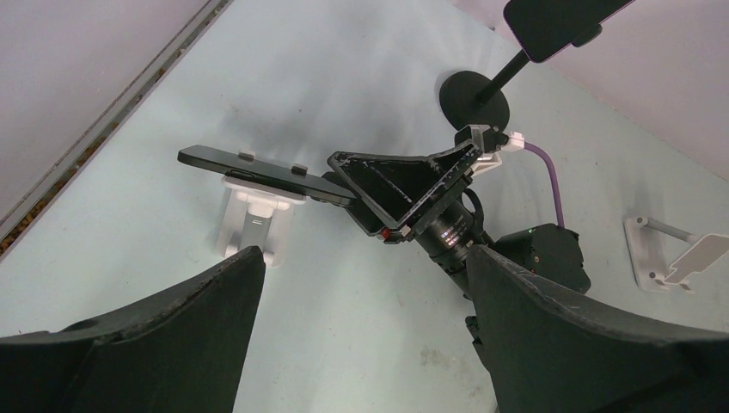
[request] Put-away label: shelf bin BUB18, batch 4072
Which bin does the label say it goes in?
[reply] Bin BUB18
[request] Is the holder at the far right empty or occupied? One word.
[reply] Empty
[request] What's the distance between the point at (529, 31) and the point at (199, 313)? [millimeters]
[reply] approximately 397 millimeters
[request] Tell me the distance from the camera to the stand near (253, 222). [millimeters]
[reply] approximately 313 millimeters
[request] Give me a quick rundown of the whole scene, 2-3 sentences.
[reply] Looking down at a pale tabletop, with this gripper's two dark fingers at the bottom edge. A thin dark slab rests on a small white stand at left, and another black gripper-like device with a purple cable has its jaws up against the slab's end. There's a black stand with a round base at the top right and a second white stand with nothing on it at the far right.
[request] How far is the point at (231, 160) from where the picture was taken? [millimeters]
[reply] approximately 305 millimeters
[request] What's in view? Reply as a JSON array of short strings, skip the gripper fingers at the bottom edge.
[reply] ["pale tabletop", "thin dark slab", "white stand under the slab", "black gripper-like device", "purple cable", "black stand with round base", "white stand at far right"]
